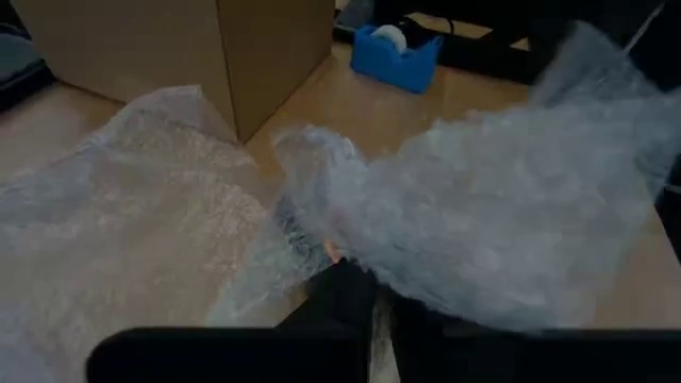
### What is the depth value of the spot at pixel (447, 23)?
around 584 millimeters

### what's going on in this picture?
a black gripper is at a light wooden surface with crinkly clear plastic wrap, a brown cardboard box and a blue tape dispenser.

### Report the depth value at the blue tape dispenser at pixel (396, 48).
around 470 millimeters

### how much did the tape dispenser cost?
can't tell from the photo

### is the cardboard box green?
no, it's brown

